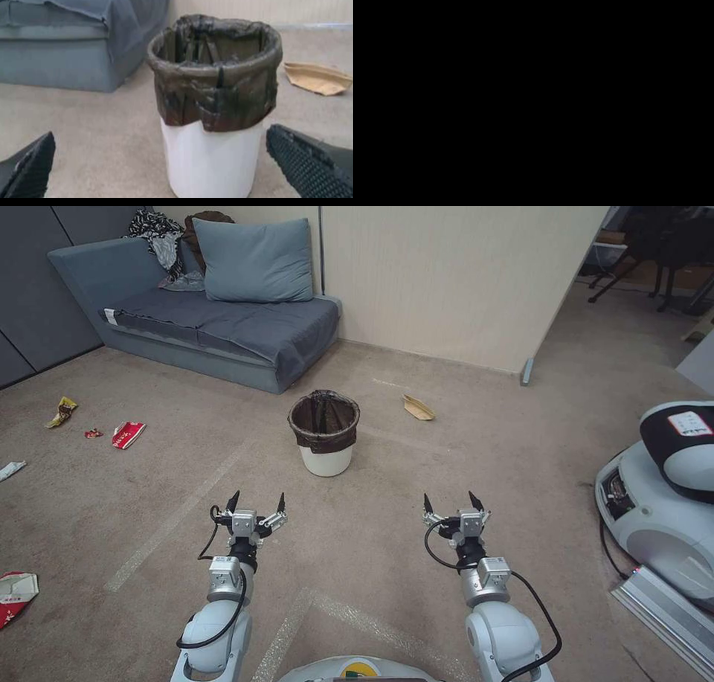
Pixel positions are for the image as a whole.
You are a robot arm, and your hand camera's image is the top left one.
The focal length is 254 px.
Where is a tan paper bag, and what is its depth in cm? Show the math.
Pixel: (317, 77)
Edge pixels: (313, 92), (320, 65)
Apparent size = √((320 - 313)² + (92 - 65)²) = 28 px
Physical size ≈ 9.0 cm
Depth = focal length × physical size / apparent size = 254 × 9.0 / 28 = 81.6 cm
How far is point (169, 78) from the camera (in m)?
0.433
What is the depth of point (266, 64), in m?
0.390
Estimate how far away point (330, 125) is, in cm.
66.2
